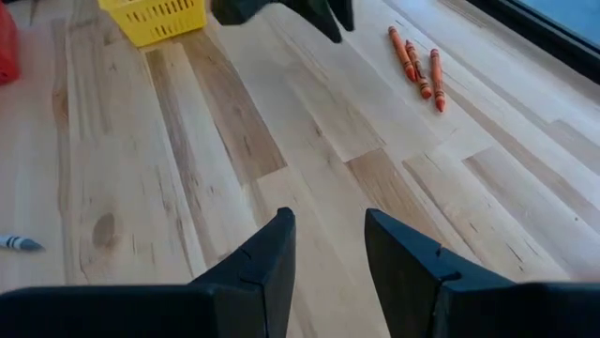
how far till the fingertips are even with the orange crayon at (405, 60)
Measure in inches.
10 in.
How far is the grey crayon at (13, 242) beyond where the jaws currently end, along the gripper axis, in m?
0.10 m.
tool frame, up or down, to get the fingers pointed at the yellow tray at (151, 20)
Up.
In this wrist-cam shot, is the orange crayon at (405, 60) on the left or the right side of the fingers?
Right.
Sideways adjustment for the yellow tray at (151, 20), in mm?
Left 189 mm.
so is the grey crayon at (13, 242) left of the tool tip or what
Yes.
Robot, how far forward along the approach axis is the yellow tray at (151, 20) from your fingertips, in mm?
286 mm.
